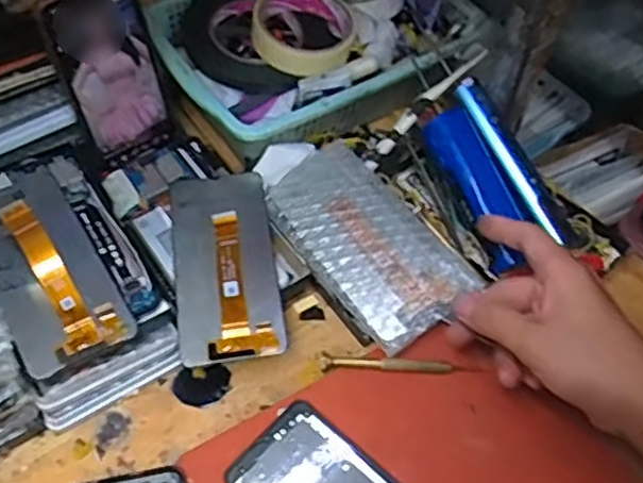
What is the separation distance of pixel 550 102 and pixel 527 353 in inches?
17.98

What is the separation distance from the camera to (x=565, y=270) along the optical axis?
416 mm

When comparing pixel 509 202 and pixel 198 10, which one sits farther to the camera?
pixel 198 10

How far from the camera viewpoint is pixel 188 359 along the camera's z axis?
1.441 ft

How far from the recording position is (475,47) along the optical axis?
556 millimetres

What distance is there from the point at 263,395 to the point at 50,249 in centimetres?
17.3

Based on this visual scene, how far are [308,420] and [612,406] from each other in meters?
0.18

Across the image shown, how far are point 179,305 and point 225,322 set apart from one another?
0.04m

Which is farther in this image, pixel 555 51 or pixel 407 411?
pixel 555 51

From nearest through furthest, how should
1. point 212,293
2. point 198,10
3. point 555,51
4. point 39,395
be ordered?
1. point 39,395
2. point 212,293
3. point 198,10
4. point 555,51

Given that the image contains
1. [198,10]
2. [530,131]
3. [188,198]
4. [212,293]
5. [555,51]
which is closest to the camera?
[212,293]

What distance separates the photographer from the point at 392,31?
612 millimetres

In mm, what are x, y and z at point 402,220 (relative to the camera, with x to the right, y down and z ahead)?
(61, -16, 516)

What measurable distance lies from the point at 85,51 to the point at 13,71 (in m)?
0.05

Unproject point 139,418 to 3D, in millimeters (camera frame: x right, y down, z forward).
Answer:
(-123, 120, 452)

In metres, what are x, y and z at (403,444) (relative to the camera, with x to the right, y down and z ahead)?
(0.053, 0.132, 0.445)

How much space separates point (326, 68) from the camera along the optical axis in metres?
0.56

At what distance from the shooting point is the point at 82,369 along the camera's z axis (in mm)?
426

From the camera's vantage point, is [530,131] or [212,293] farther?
[530,131]

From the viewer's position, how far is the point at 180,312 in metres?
0.46

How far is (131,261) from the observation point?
18.35 inches

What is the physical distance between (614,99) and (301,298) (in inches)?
20.28

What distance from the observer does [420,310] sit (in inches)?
19.08
